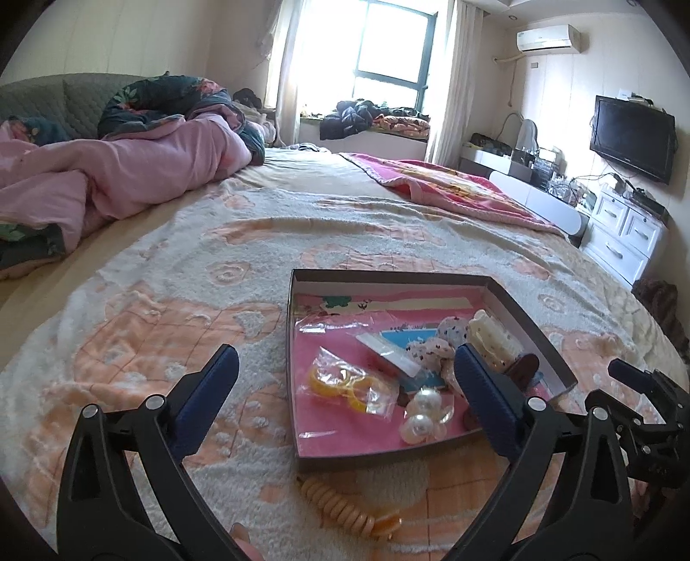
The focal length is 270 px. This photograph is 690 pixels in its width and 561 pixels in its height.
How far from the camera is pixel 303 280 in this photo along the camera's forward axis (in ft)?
1.07

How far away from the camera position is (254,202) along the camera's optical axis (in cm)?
62.0

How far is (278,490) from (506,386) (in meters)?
0.16

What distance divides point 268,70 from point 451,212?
244.0cm

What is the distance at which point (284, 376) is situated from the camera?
0.23 m

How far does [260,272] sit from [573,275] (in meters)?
0.76

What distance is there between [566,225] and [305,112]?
2656 millimetres

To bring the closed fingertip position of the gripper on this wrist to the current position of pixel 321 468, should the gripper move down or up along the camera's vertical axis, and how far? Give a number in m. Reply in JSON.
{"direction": "down", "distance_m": 0.096}

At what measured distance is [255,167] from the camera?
39.71 inches

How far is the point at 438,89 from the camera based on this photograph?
90.40 inches

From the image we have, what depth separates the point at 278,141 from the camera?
7.165 ft

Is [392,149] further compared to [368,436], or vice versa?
[392,149]

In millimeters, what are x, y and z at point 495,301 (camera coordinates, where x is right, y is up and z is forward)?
(230, -40, 358)

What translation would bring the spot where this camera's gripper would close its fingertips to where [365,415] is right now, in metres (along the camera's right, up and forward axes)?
(0.018, -0.083, 0.070)

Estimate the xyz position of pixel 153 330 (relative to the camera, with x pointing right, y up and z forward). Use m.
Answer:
(-0.222, -0.065, 0.247)

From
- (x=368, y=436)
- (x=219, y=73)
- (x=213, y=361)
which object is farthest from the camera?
(x=219, y=73)

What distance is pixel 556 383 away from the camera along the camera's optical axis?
0.729 ft

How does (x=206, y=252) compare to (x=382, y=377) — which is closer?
(x=382, y=377)

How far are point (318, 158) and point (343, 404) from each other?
1.35m

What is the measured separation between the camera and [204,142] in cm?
62.5

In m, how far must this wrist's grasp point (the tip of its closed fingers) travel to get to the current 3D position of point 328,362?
0.11

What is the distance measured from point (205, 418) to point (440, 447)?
0.550 feet

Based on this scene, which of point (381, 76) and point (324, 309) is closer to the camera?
point (324, 309)

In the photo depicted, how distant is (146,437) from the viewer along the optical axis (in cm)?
4.6

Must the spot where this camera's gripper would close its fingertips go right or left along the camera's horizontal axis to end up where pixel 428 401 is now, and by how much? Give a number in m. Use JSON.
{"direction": "right", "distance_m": 0.066}

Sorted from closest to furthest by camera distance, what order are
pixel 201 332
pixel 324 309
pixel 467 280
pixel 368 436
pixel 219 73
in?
pixel 368 436 < pixel 201 332 < pixel 324 309 < pixel 467 280 < pixel 219 73

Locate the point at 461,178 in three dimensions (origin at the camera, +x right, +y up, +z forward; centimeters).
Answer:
(72.3, 59.6, 145.9)
